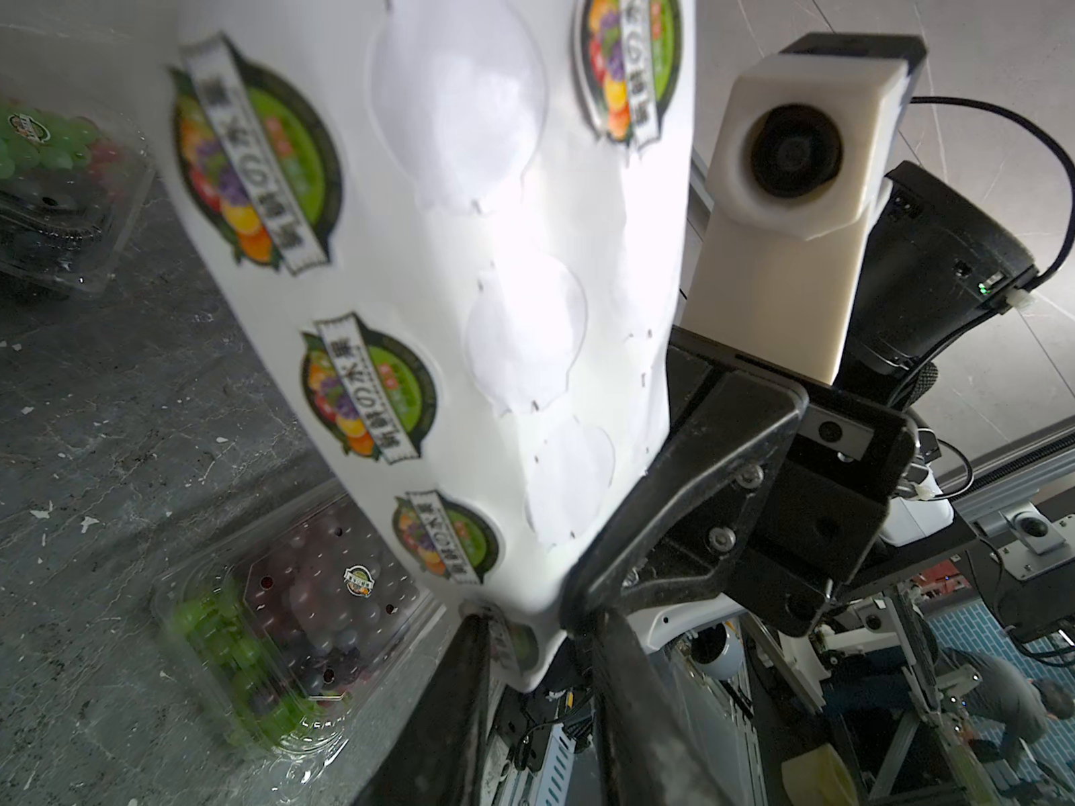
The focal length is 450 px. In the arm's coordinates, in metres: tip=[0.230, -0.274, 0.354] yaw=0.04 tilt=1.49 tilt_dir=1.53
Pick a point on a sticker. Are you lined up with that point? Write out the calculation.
Sticker: pixel (254, 144)
Going straight down, the gripper lands at: (542, 640)
Offset right in the image ≈ -0.082 m
Offset up in the image ≈ -0.005 m (measured in the arm's xy plane; from this camera angle, the point appears above the landing spot)
Image right, in the arm's axes = (cos(yaw), sin(yaw)) = (cos(0.04), sin(0.04)) = (0.999, 0.040)
Image up, in the arm's axes = (-sin(yaw), cos(yaw)) = (-0.040, 0.999)
Move = offset right * image right + offset up * image up = -0.082 * (0.999, 0.040) + (-0.005) * (-0.040, 0.999) = (-0.082, -0.008) m
Goal = tip + move = (0.230, -0.274) + (-0.082, -0.008) = (0.148, -0.282) m
Length of the move = sqrt((-0.082)^2 + (-0.008)^2) = 0.082 m
Lined up (within 0.02 m)? 0.082 >= 0.02, so no
